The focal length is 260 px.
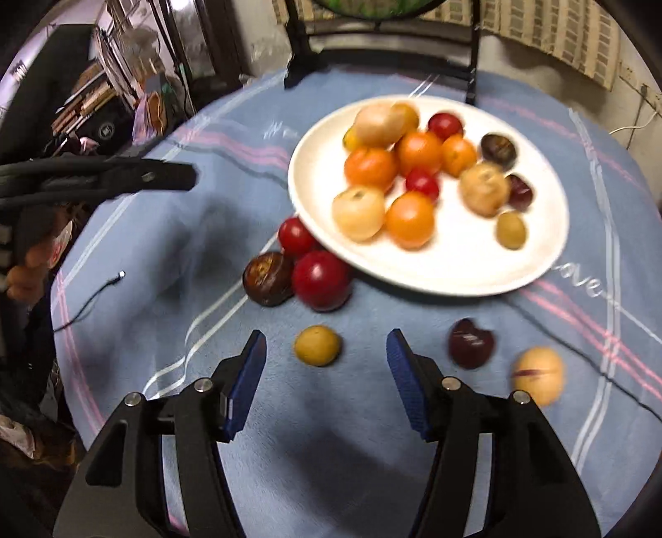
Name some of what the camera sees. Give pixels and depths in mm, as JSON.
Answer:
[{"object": "white plate", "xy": [446, 269], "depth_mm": 164}, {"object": "small yellow fruit", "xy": [317, 345], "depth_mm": 143}]

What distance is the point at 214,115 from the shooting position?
366 mm

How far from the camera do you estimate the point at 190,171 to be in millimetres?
136

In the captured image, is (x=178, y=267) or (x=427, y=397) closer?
(x=427, y=397)

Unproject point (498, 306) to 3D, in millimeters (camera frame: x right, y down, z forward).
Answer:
(119, 25, 148)

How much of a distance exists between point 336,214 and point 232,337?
0.375 ft

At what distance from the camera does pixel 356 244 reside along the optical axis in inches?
7.06

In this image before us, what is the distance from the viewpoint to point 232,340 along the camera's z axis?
17.0 centimetres

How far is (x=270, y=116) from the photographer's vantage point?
330mm

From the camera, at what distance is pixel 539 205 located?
0.532 ft

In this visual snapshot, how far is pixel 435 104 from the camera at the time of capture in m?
0.236

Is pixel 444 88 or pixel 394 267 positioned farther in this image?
pixel 444 88

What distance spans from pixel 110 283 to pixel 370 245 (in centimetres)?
30.0

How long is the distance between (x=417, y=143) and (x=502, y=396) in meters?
0.198

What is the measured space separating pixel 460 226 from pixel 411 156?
0.224 ft

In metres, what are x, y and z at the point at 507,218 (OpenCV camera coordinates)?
(0.134, -0.039, 0.152)

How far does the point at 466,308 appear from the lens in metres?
0.153

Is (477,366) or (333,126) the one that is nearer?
(477,366)
